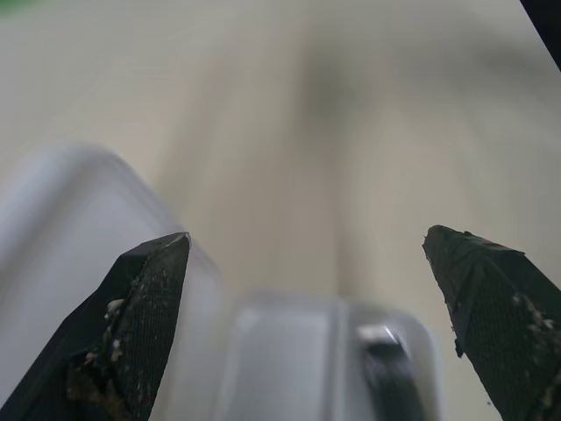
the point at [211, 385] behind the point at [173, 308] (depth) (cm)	4.8
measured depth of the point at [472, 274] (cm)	7.9
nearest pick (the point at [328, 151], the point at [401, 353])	point at [401, 353]
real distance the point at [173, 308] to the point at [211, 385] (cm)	6.6
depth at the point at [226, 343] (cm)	14.5
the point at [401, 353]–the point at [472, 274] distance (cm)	7.4
